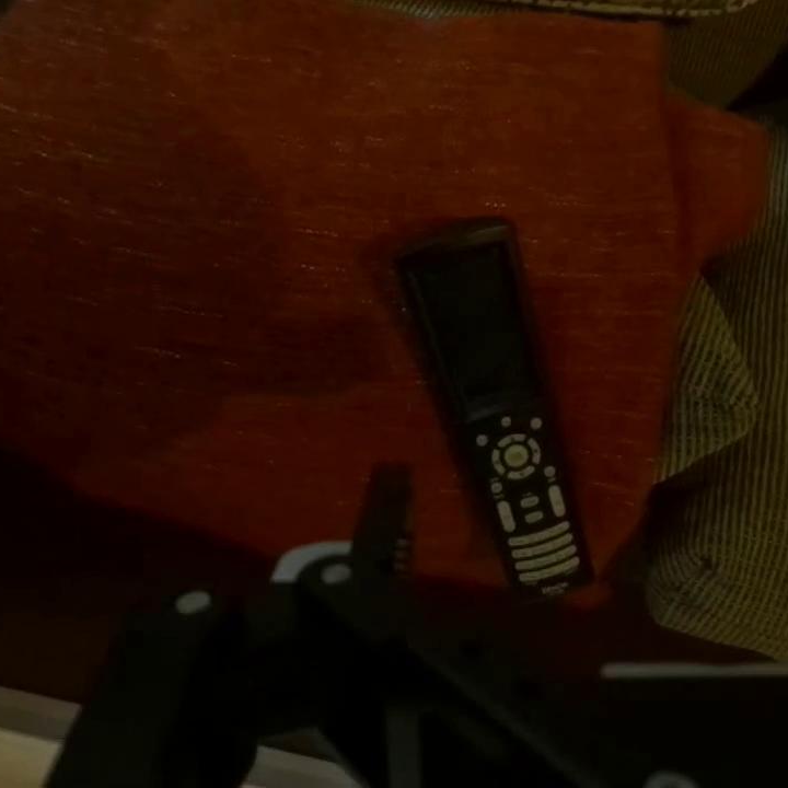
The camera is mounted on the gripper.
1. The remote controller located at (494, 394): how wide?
0.053 metres wide.
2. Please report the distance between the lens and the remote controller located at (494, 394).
That's 0.412 metres.
